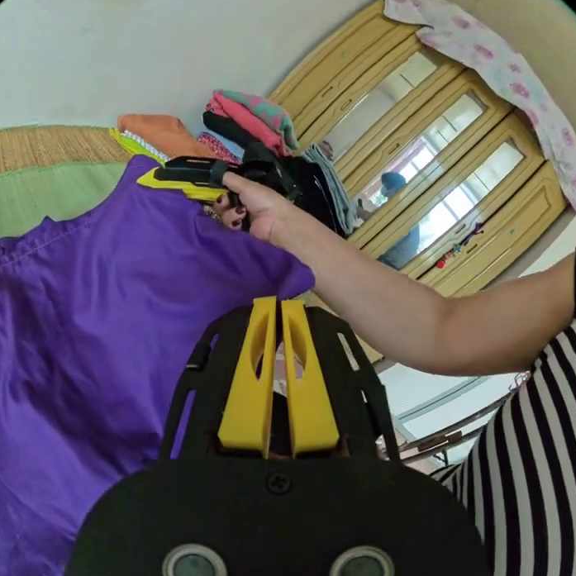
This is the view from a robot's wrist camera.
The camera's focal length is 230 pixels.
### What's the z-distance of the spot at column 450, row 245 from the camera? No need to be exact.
120 centimetres

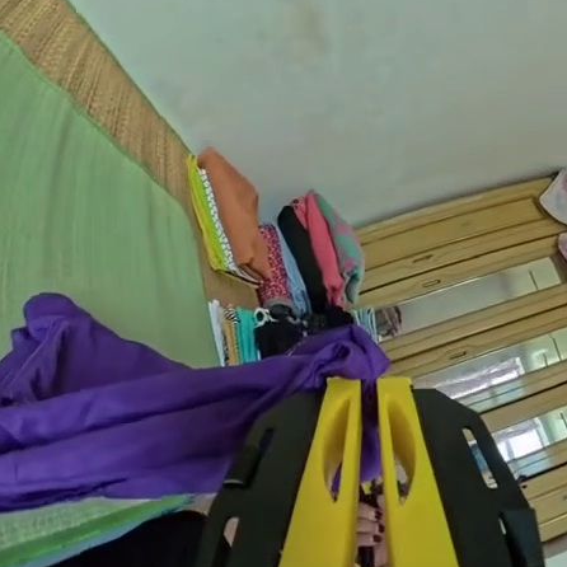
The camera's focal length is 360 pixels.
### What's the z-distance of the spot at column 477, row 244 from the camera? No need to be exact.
164 centimetres

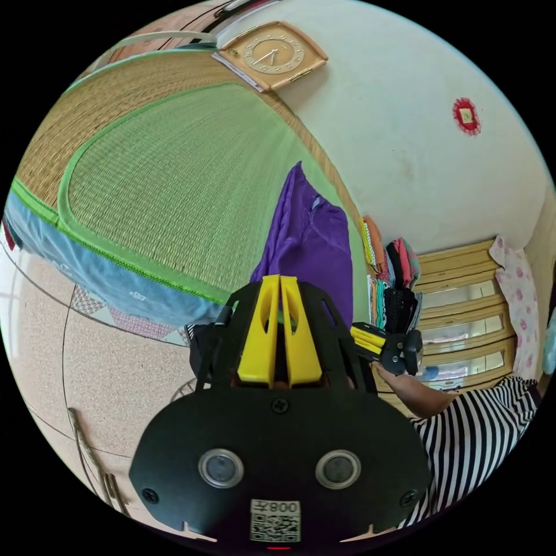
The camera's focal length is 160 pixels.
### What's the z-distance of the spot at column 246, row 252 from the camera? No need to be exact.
23 centimetres

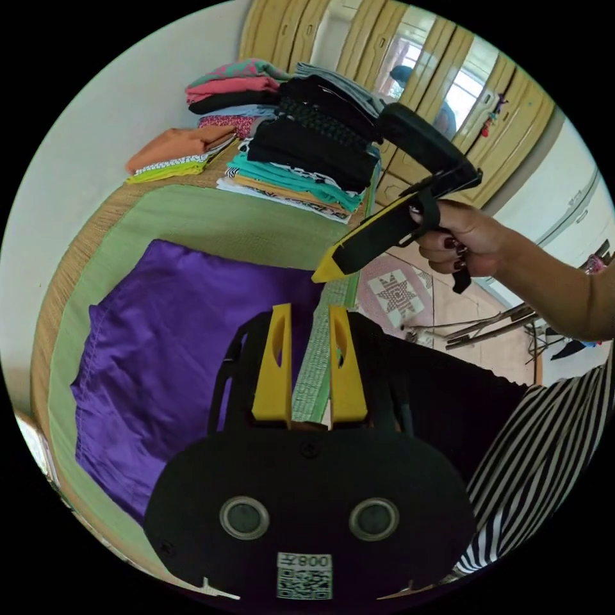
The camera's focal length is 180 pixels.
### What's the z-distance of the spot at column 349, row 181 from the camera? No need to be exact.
32 centimetres

